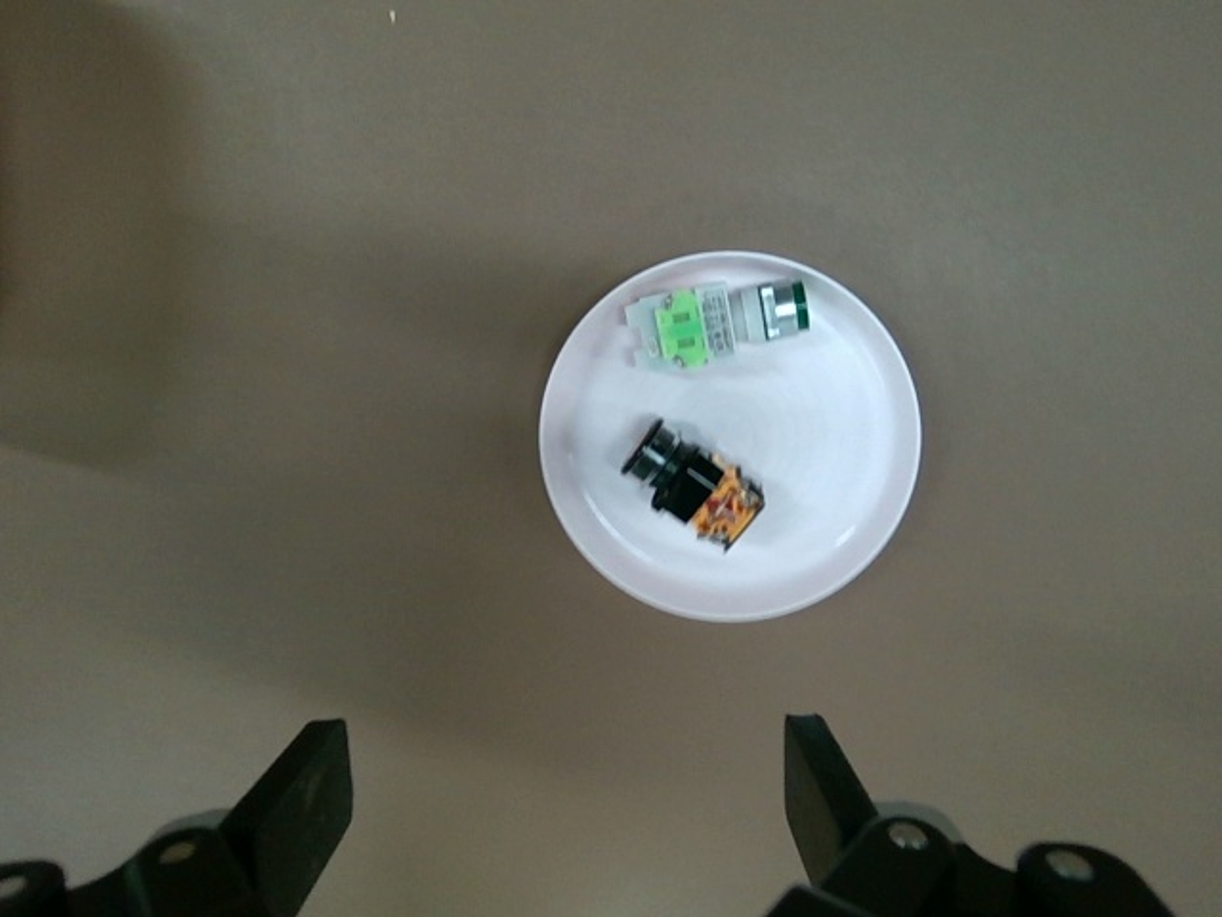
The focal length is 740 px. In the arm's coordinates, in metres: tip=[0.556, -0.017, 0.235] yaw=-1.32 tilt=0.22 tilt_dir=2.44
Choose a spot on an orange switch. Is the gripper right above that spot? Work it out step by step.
Orange switch: pixel (692, 488)
Going straight down, the gripper lands at: (663, 483)
Gap right in the image ~ 0.014 m
Gap up in the image ~ -0.001 m
Image right, in the arm's axes = (cos(yaw), sin(yaw)) = (cos(-1.32), sin(-1.32)) = (0.248, -0.969)
Image up, in the arm's axes = (-sin(yaw), cos(yaw)) = (0.969, 0.248)
Move = gap right * image right + gap up * image up = 0.014 * (0.248, -0.969) + (-0.001) * (0.969, 0.248) = (0.003, -0.014) m
New position = tip + move = (0.556, -0.017) + (0.003, -0.014) = (0.559, -0.031) m
Distance to move = sqrt(0.003**2 + (-0.014)**2) = 0.014 m
Lined up (within 0.02 m)? 0.014 < 0.02, so yes
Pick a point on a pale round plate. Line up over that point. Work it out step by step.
Pale round plate: pixel (844, 444)
Going straight down, the gripper lands at: (663, 483)
Gap right in the image ~ 0.088 m
Gap up in the image ~ 0.017 m
Image right, in the arm's axes = (cos(yaw), sin(yaw)) = (cos(-1.32), sin(-1.32)) = (0.248, -0.969)
Image up, in the arm's axes = (-sin(yaw), cos(yaw)) = (0.969, 0.248)
Move = gap right * image right + gap up * image up = 0.088 * (0.248, -0.969) + 0.017 * (0.969, 0.248) = (0.038, -0.081) m
New position = tip + move = (0.556, -0.017) + (0.038, -0.081) = (0.594, -0.098) m
Distance to move = sqrt(0.038**2 + (-0.081)**2) = 0.089 m
Already lined up (within 0.02 m)? 0.089 >= 0.02, so no
